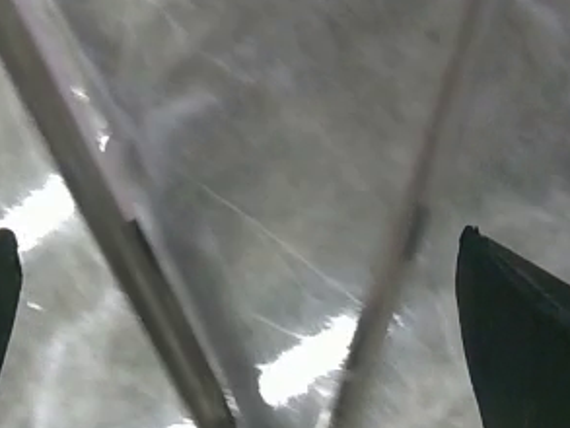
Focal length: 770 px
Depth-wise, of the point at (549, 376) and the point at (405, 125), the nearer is the point at (549, 376).
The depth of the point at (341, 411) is 7.4 in.
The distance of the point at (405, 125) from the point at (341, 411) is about 2.8 in.
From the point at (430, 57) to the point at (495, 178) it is 1.2 in.
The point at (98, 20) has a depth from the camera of 6.4 in.
